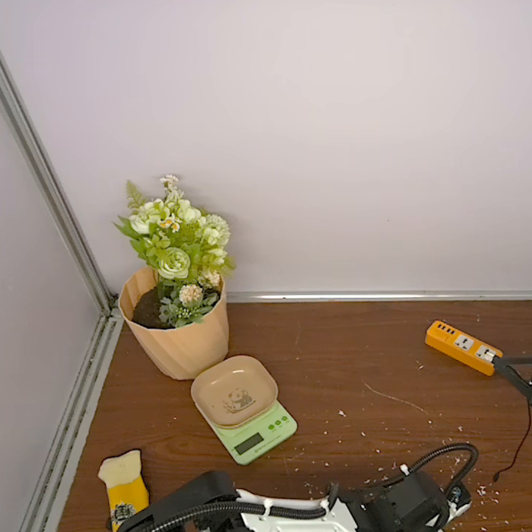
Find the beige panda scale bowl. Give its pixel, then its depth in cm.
(234, 389), 102.9 cm
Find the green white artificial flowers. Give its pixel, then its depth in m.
(187, 248), 0.940 m
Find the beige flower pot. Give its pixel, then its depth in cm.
(200, 349), 99.2 cm
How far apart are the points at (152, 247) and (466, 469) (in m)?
0.61
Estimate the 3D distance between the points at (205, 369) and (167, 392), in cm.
11.8
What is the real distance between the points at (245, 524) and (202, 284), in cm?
62.1
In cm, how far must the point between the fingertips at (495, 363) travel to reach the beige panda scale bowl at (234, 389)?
49.4
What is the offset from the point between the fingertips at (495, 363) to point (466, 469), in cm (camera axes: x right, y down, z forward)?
-5.9, 14.5, -6.0
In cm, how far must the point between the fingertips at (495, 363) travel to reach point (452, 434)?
25.7
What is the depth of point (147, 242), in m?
0.91
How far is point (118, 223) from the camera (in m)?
0.94
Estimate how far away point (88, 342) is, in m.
1.23
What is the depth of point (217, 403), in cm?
101.2
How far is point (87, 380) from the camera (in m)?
1.14
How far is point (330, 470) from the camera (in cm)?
96.5
